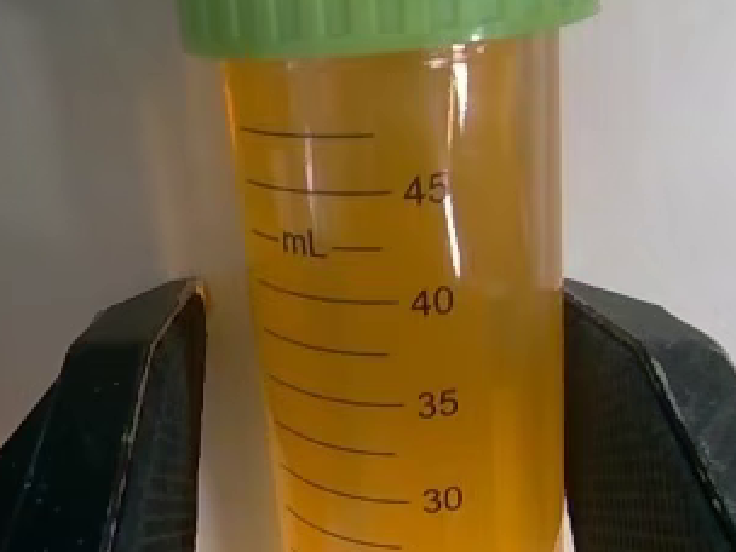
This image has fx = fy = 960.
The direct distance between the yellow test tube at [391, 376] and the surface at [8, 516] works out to 34 millimetres.
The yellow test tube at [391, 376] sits 86 millimetres from the camera.
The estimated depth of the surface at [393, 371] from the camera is 85 millimetres.
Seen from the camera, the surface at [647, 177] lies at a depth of 103 millimetres.
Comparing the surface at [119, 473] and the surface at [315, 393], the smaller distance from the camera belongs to the surface at [119, 473].
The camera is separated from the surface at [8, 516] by 66 millimetres.
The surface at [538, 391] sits 91 millimetres from the camera.
